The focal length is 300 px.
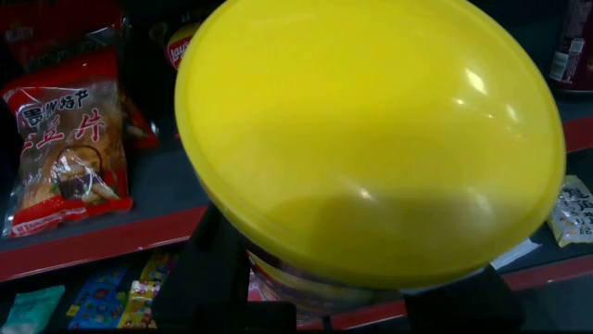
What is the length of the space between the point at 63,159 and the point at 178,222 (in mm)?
193

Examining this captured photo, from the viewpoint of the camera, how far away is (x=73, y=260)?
0.40 meters

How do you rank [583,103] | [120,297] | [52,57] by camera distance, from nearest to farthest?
[583,103], [52,57], [120,297]

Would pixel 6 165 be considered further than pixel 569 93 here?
Yes

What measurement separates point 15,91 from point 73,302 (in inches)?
22.85

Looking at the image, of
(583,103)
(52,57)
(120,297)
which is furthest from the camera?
(120,297)

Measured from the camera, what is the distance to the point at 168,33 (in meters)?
0.49

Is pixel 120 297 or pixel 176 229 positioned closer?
pixel 176 229

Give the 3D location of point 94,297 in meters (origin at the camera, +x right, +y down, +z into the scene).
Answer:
(-0.522, 0.324, 0.769)

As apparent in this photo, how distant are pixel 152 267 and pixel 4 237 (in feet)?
1.37

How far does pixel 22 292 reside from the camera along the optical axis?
0.83m

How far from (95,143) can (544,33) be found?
2.222 feet

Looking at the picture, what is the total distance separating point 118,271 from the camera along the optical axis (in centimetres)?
81.0

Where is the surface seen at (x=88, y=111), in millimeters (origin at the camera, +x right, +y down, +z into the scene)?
(-306, -89, 436)

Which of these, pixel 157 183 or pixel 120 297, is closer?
pixel 157 183

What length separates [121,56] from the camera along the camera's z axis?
0.51 metres

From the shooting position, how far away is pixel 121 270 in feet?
2.66

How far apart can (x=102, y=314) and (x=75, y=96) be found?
0.57 m

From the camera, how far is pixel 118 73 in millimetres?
480

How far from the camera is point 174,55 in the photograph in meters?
0.47

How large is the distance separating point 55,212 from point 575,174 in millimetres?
1109

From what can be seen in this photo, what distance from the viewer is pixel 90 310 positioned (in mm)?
749

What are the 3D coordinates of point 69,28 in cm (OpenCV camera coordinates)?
(-38.0, -24.1, 49.7)
